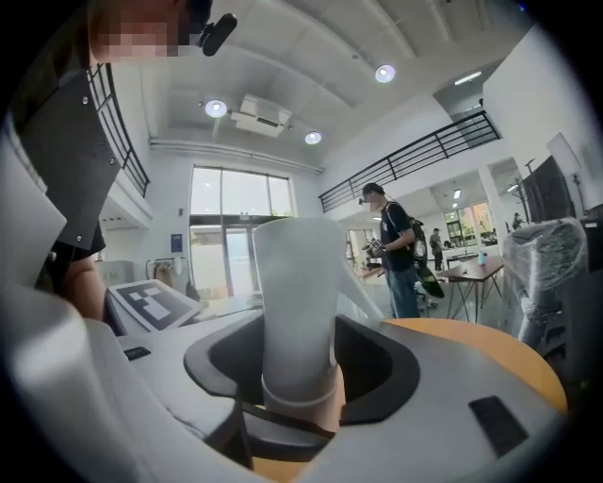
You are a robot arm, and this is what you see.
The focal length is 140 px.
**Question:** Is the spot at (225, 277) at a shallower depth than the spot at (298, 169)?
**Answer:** yes

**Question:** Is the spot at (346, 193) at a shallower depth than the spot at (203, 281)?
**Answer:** no

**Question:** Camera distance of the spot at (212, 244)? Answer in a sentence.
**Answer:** The depth is 4.9m.

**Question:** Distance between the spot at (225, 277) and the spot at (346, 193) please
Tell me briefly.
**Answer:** About 6.4m, straight-line.

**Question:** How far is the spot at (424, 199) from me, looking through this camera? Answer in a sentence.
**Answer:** The depth is 4.9m.

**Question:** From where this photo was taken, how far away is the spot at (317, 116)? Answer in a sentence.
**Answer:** It's about 5.3m away.

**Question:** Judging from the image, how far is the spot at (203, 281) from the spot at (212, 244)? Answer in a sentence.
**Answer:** It's about 1.4m.

